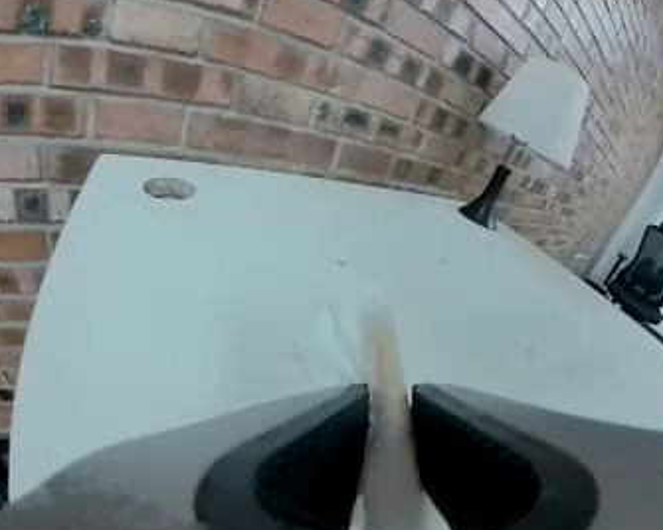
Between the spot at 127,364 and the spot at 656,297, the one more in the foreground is the spot at 127,364.
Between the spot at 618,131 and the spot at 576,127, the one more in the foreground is the spot at 576,127.
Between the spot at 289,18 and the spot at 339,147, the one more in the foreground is the spot at 289,18.
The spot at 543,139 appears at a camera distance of 0.423 m.
